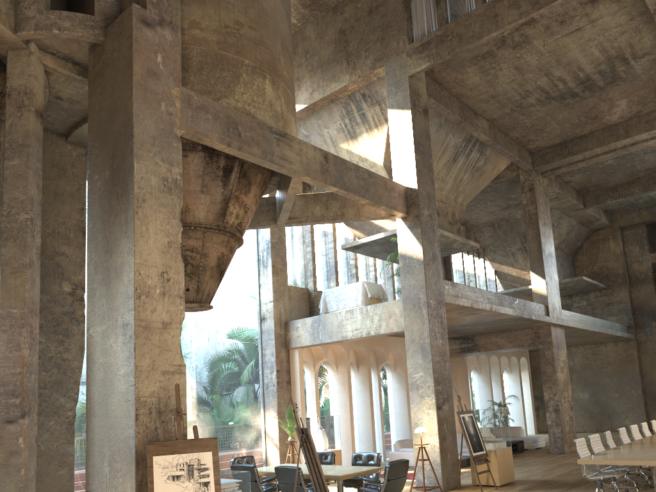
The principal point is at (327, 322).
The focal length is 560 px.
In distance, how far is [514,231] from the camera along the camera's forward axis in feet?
75.6

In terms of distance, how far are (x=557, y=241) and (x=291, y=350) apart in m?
14.5

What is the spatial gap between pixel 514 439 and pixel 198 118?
14.9 meters

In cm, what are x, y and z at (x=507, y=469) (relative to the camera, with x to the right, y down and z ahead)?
(368, 303, 1153)

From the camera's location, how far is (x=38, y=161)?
695cm

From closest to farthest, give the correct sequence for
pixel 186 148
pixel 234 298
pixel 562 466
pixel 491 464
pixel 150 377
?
1. pixel 150 377
2. pixel 186 148
3. pixel 491 464
4. pixel 562 466
5. pixel 234 298

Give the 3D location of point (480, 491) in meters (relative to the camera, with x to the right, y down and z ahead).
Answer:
(2.95, 3.26, 10.88)

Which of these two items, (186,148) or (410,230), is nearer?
(186,148)

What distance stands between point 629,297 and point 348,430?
15348 millimetres

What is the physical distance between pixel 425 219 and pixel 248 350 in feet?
153

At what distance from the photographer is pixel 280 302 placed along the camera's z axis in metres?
14.8

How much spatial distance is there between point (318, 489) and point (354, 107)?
10.2 m

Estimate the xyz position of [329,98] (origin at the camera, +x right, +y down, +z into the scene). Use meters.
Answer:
(0.04, -5.58, 14.07)

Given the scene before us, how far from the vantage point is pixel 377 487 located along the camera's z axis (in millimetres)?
8928

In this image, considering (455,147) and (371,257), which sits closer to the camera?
(455,147)

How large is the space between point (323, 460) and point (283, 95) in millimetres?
6860

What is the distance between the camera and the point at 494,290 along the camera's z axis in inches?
974

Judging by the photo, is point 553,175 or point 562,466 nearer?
point 562,466

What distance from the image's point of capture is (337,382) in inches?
638

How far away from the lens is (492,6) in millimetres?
11037

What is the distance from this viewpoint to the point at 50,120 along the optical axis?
8.80 m

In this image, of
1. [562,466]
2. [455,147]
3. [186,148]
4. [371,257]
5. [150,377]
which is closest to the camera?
[150,377]

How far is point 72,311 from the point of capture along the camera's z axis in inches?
356
